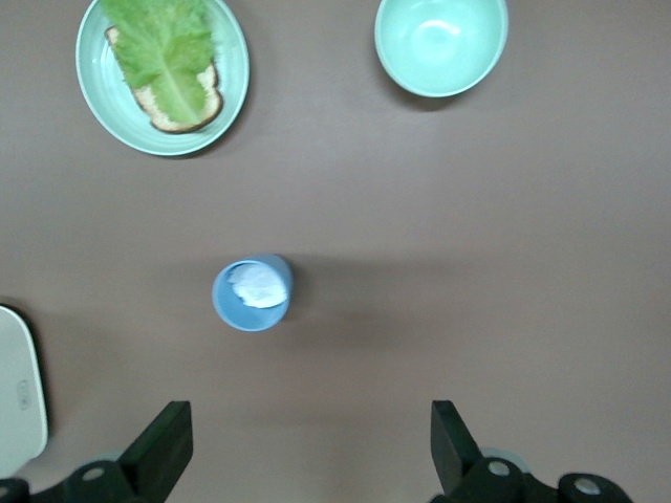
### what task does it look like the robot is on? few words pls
making a sandwich, it seems

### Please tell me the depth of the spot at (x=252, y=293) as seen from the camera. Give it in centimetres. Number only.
48.8

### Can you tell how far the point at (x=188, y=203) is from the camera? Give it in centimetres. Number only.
51.5

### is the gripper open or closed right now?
open, jaws wide apart

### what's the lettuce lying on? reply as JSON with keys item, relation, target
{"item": "lettuce", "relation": "on", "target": "slice of bread"}

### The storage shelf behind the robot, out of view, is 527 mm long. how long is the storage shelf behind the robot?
The storage shelf is 527 mm long.

